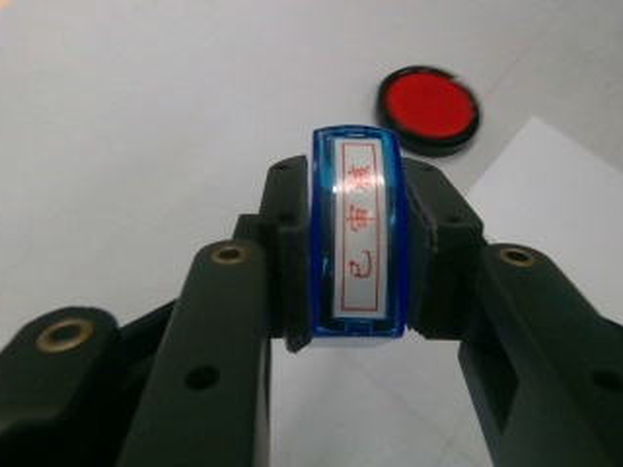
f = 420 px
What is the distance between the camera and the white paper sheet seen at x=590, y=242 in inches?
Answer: about 9.6 inches
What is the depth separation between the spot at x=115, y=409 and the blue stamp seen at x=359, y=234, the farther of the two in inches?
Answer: about 1.4 inches
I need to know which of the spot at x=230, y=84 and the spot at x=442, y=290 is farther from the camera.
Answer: the spot at x=230, y=84
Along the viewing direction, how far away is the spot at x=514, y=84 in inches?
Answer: about 11.9 inches
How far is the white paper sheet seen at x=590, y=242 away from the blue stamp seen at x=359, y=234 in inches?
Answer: about 8.4 inches
